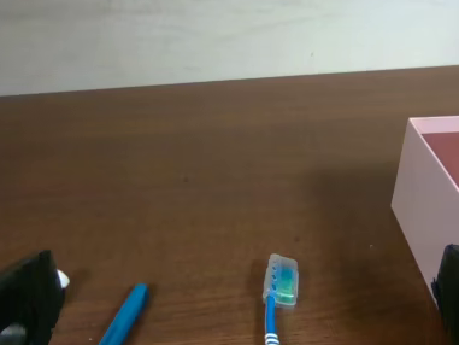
Prompt: Is the blue pen @ column 131, row 309 within a radius of 10 cm around the gripper fingertips?
Options: No | Yes
Response: No

